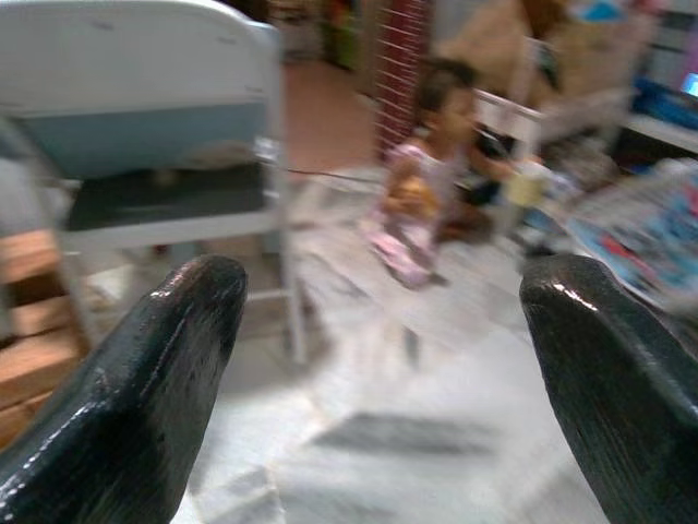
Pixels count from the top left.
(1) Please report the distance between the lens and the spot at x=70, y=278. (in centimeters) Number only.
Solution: 82.6
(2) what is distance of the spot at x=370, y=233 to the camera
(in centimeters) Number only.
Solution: 133.3
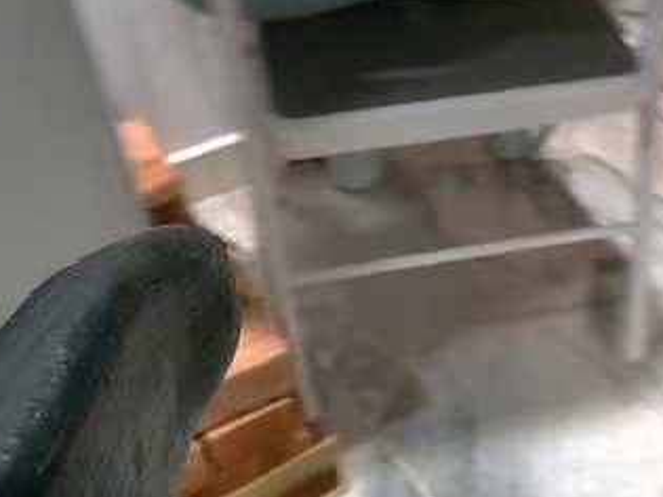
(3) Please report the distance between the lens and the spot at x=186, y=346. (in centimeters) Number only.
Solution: 9.2
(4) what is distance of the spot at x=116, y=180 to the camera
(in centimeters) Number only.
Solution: 74.9
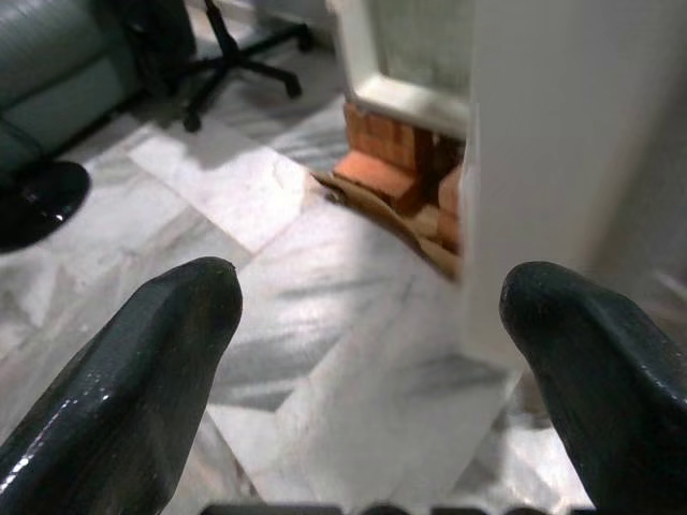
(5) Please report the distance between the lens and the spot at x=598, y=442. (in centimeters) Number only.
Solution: 7.1
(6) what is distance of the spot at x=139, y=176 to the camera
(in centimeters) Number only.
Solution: 128.7
